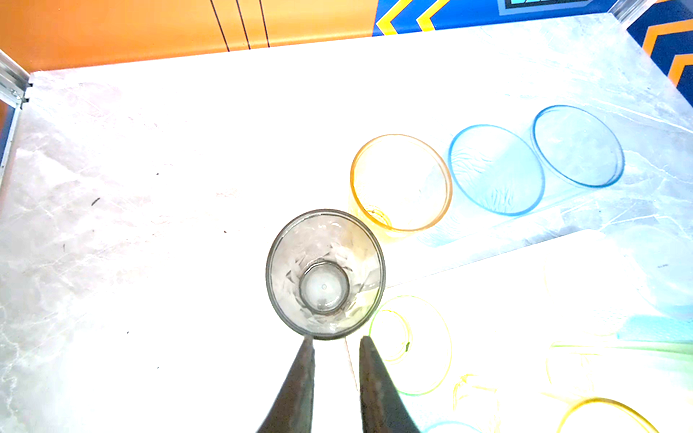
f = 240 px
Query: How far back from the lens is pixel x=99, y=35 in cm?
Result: 38.1 centimeters
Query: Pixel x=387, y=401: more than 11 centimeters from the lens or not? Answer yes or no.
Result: no
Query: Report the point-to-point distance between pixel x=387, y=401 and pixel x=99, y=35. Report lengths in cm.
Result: 58.7 centimeters
